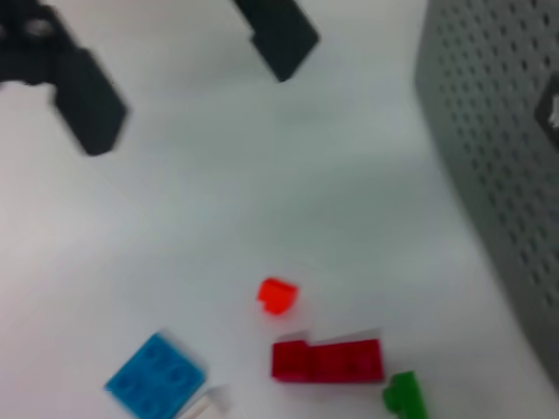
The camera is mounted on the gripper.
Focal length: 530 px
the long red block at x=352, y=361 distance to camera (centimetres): 23.5
